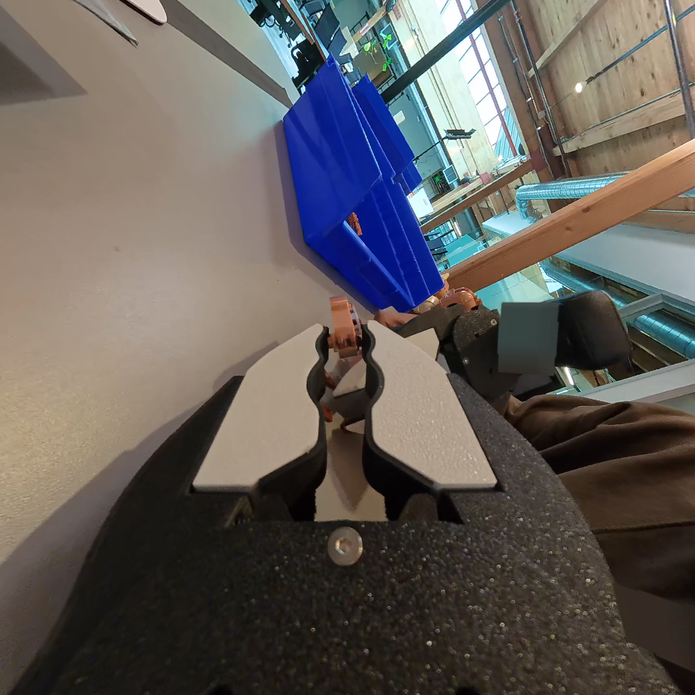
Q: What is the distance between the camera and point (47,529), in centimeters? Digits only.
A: 8.1
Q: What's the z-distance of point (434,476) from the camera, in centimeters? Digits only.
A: 6.5
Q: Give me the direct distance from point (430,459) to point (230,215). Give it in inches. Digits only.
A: 8.8
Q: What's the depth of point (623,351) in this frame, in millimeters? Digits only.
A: 154
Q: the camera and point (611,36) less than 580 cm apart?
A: Yes
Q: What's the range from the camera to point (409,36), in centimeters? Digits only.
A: 483.3
